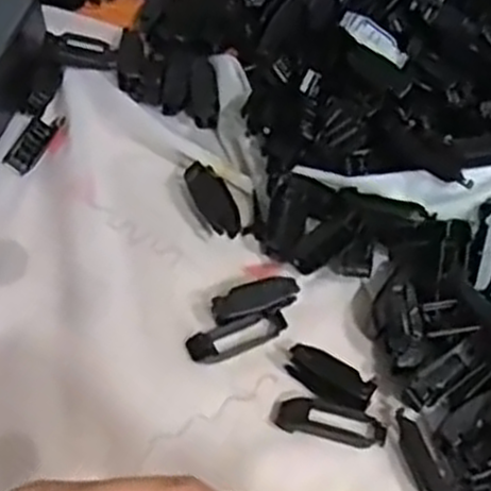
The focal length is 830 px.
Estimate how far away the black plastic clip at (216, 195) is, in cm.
50.3
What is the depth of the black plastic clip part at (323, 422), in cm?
43.5
